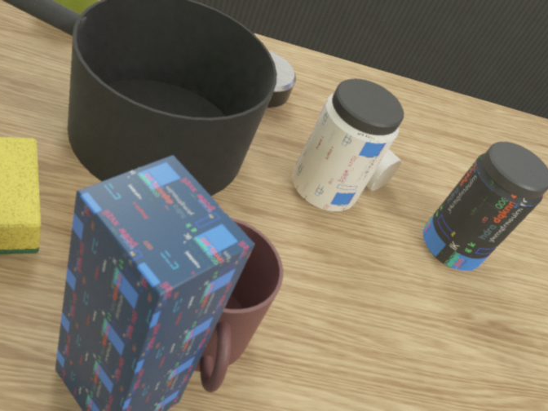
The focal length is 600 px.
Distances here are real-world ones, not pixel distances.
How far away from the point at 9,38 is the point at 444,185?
55.5 centimetres

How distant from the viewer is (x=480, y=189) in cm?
59.9

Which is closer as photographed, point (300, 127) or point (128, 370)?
point (128, 370)

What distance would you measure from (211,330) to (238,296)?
0.153 meters

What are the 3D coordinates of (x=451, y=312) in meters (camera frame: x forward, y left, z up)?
(0.626, -0.182, -0.110)

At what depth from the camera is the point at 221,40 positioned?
2.197 ft

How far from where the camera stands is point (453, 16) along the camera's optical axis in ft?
3.800

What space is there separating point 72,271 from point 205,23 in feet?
1.290

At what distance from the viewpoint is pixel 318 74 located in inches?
33.33

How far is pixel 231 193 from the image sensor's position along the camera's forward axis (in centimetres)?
63.8

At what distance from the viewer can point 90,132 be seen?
0.561m

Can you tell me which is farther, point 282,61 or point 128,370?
point 282,61

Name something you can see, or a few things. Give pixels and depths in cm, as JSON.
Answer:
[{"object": "box", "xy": [144, 287], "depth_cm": 29.4}, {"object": "jar", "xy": [347, 144], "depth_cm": 59.4}, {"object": "pot", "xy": [164, 76], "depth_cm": 71.4}]

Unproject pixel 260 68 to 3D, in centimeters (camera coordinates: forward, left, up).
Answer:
(64.2, 1.5, 14.7)

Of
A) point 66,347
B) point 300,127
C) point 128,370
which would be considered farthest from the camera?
point 300,127

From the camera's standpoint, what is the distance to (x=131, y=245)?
29.9 cm

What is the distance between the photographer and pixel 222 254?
313 mm

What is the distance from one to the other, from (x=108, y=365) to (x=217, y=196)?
28.6cm
